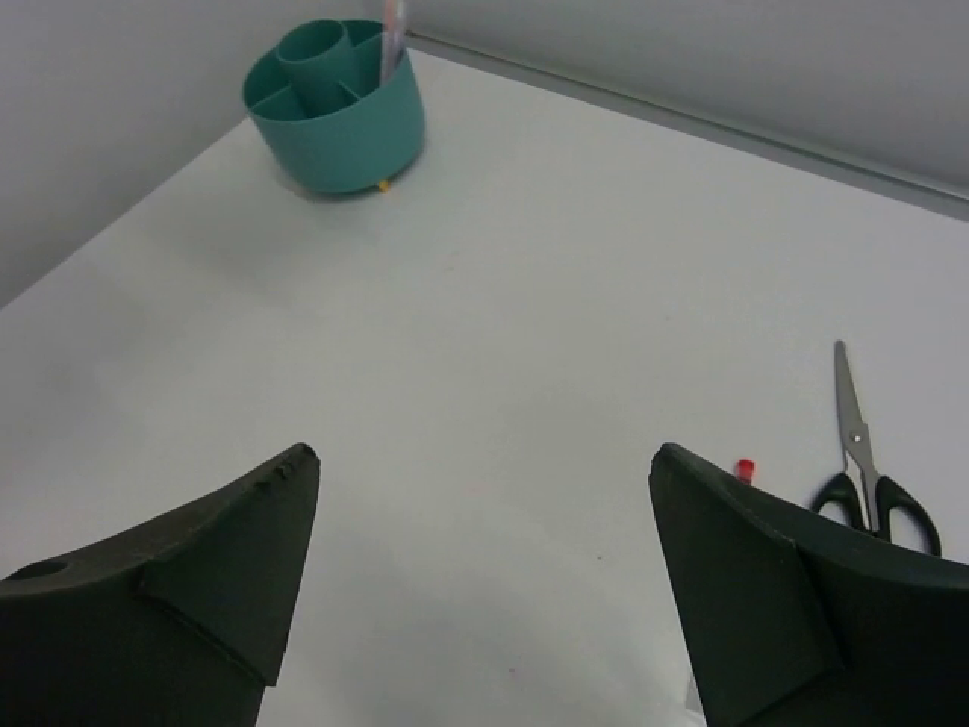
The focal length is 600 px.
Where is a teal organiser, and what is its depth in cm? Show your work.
Pixel: (341, 132)
Edges: (295, 29), (385, 179)
Size in pixels = √((385 − 295)² + (179 − 29)²) = 175 px
Actual size ≈ 14.3 cm
Depth = focal length × actual size / size in pixels = 600 × 14.3 / 175 = 49.0 cm
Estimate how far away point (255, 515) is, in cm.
10.8
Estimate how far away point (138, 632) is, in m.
0.073
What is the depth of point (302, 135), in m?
0.481
